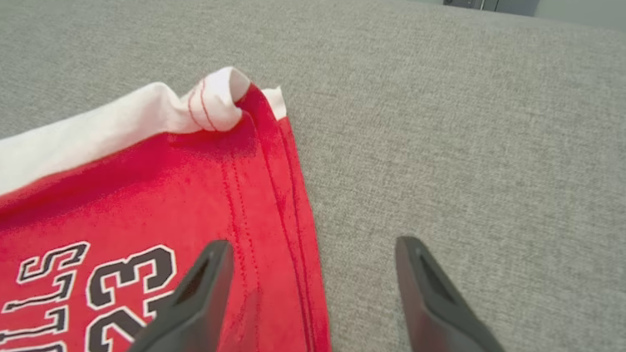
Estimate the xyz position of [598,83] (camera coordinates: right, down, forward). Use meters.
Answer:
(0.130, -0.042, 0.194)

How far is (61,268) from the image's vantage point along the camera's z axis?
5.56 inches

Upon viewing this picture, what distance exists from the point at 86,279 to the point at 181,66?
125 millimetres

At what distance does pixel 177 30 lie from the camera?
0.809ft

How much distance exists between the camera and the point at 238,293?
0.13 meters

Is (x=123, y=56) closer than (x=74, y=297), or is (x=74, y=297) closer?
(x=74, y=297)

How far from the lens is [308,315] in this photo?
0.416 ft

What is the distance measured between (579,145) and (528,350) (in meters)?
0.09

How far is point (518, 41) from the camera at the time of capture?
219 mm

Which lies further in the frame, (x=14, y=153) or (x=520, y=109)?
(x=520, y=109)

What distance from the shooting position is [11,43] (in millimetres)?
255

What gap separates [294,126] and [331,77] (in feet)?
0.12

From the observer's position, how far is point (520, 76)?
0.20 meters

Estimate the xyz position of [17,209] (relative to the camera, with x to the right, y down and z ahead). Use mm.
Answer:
(-110, 12, 148)

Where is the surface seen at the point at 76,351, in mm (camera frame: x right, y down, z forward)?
(-75, 55, 122)

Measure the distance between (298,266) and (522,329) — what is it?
0.238 ft

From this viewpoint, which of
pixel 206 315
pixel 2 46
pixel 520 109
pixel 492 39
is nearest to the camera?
pixel 206 315

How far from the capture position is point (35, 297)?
0.444ft

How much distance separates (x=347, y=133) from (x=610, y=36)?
0.16 meters

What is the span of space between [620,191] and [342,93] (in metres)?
0.12

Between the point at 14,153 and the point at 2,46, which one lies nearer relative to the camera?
the point at 14,153

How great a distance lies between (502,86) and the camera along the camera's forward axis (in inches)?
7.66

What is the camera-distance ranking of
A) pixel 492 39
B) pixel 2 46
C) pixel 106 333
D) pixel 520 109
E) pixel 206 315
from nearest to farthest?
pixel 206 315, pixel 106 333, pixel 520 109, pixel 492 39, pixel 2 46
